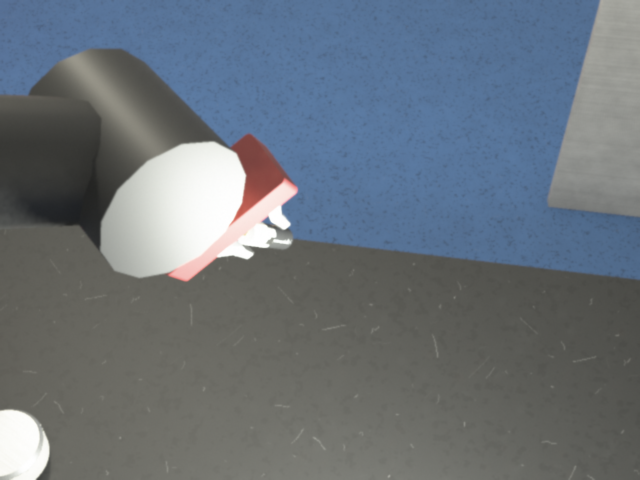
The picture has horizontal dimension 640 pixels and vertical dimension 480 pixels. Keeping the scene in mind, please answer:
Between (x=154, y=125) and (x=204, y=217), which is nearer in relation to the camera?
(x=154, y=125)

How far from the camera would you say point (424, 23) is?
272.5 centimetres

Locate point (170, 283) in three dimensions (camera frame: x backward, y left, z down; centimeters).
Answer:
(-116.6, 18.4, 5.4)

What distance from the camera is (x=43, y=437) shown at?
0.991 metres

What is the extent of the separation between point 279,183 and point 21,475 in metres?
0.532

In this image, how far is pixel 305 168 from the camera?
2336mm

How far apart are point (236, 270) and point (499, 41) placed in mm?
1719

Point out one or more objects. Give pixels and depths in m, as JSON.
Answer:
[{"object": "battery", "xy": [267, 236], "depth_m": 0.712}]

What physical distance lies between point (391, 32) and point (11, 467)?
1988 millimetres

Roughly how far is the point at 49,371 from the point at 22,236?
0.218 meters

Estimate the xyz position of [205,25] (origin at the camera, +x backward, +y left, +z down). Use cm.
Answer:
(-271.7, 32.9, -61.7)

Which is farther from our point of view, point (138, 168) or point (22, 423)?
point (22, 423)

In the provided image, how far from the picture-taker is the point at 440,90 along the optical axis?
253.1 cm

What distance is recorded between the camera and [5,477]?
959mm

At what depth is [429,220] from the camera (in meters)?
2.223

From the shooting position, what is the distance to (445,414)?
1.046 m

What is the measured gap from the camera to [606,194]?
218.9 centimetres

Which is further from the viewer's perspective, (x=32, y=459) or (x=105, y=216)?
(x=32, y=459)
